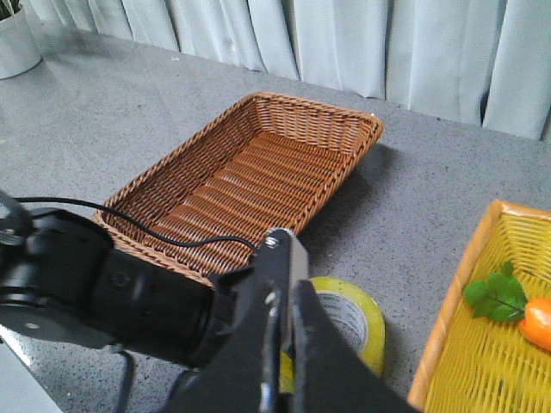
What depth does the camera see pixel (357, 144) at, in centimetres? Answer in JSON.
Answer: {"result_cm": 57.9}
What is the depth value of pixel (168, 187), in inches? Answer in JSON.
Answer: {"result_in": 22.6}
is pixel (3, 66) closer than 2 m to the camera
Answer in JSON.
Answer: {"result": true}
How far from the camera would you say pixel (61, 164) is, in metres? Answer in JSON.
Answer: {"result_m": 0.730}
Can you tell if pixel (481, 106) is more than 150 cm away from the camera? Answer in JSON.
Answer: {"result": false}
